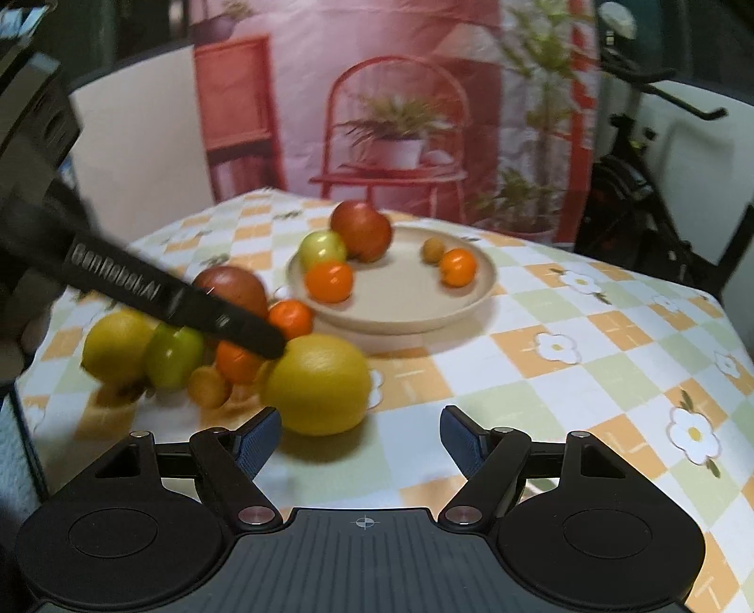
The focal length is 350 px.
Across, is the lemon at pixel (x=318, y=386) bigger than 9.3 cm?
Options: Yes | No
Answer: No
Determine whether the lemon at pixel (x=318, y=386) or the red apple at pixel (x=365, y=230) is closer to the camera.
Options: the red apple | the lemon
Answer: the lemon
the depth at the pale green apple at pixel (x=323, y=245)?
Options: 19.0 cm | 32.0 cm | 53.7 cm
Answer: 32.0 cm
